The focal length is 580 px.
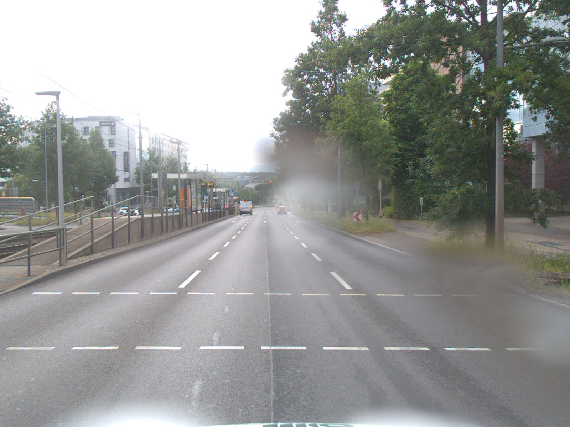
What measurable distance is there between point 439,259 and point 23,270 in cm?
1100

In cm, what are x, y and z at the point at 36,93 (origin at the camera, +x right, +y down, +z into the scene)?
(-612, -283, 1409)

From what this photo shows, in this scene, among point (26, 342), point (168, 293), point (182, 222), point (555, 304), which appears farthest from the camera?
point (182, 222)

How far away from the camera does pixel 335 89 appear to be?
4498cm

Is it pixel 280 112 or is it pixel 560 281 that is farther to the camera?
pixel 280 112

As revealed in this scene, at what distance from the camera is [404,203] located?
51.1 m

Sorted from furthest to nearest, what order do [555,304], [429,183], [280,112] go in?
[429,183] → [280,112] → [555,304]

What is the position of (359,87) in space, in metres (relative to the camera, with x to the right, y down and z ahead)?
(4.72, -7.59, 36.39)

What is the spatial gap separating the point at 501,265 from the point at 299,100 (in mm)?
31561

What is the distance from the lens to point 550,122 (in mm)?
15338

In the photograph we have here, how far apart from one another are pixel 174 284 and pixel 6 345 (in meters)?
5.24

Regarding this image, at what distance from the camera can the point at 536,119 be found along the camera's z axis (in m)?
15.7

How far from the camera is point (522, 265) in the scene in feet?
38.9

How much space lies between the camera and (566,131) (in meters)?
14.5

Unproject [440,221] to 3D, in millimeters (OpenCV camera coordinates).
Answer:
(4685, 245, 17395)

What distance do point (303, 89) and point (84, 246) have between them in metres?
28.8

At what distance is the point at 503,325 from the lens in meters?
7.81

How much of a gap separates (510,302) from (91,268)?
9983 mm

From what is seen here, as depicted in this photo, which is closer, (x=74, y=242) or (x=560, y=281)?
(x=560, y=281)

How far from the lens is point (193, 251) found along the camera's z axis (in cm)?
2031

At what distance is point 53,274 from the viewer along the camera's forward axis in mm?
12466

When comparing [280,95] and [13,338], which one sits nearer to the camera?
[13,338]

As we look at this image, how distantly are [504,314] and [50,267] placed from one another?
1033 centimetres
